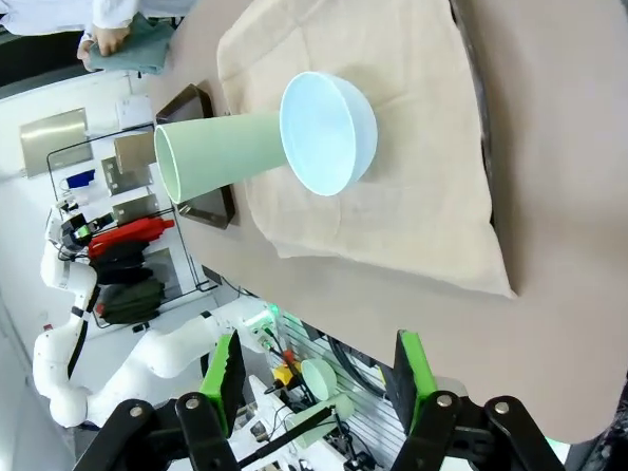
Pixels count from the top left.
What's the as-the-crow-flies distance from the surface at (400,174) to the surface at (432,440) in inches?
It comes to 11.0in.
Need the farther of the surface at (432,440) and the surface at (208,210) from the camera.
That would be the surface at (208,210).
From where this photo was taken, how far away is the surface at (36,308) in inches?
Maybe 139.0in.
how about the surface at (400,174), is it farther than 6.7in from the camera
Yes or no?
yes
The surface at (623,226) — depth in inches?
It's roughly 7.6in from the lens.
